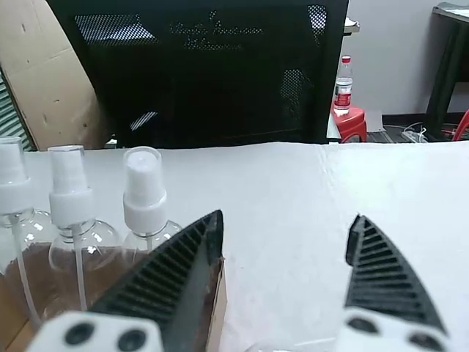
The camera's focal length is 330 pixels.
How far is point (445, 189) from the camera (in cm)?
39.3
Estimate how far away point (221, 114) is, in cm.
60.2
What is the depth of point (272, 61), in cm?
52.5
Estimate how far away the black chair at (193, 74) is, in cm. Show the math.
Actual size ≈ 41.2 cm
Edges: (86, 74), (335, 74)
Size in pixels = 335 − 86 = 249 px
Depth = focal length × actual size / size in pixels = 330 × 41.2 / 249 = 54.6 cm
